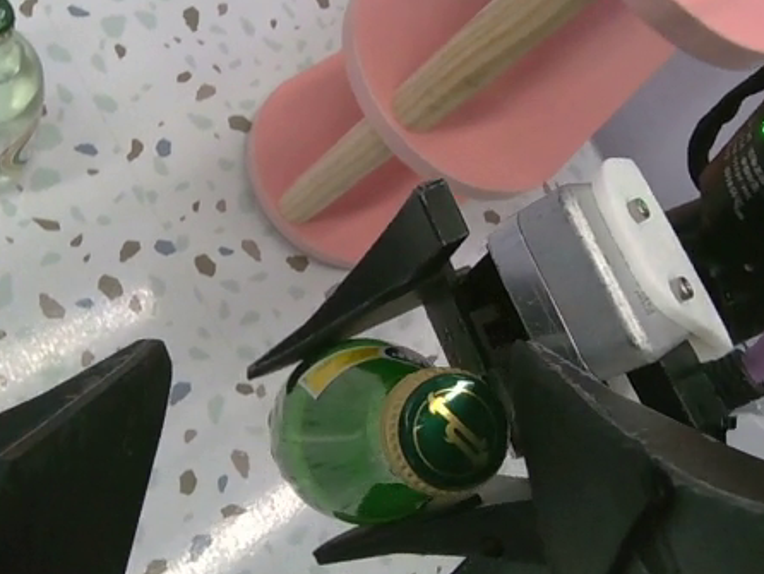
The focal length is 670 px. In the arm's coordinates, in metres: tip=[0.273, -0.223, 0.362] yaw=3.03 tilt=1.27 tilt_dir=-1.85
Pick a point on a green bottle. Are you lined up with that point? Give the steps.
Green bottle: pixel (401, 446)
Going straight down, the gripper lands at: (101, 460)
Gap right in the picture ≈ 0.024 m
Gap up in the picture ≈ -0.018 m (measured parallel to the ground, though from here the point appears above the landing spot)
Picture right, in the arm's axes = (cos(yaw), sin(yaw)) = (cos(3.03), sin(3.03)) = (-0.994, 0.111)
Picture up, in the arm's axes = (-sin(yaw), cos(yaw)) = (-0.111, -0.994)
Move = gap right × picture right + gap up × picture up = 0.024 × (-0.994, 0.111) + (-0.018) × (-0.111, -0.994) = (-0.022, 0.021) m
Goal = tip + move = (0.273, -0.223) + (-0.022, 0.021) = (0.251, -0.202) m
Length of the move = √((-0.022)² + 0.021²) = 0.030 m
Lined up (within 0.02 m)? 0.030 ≥ 0.02, so no
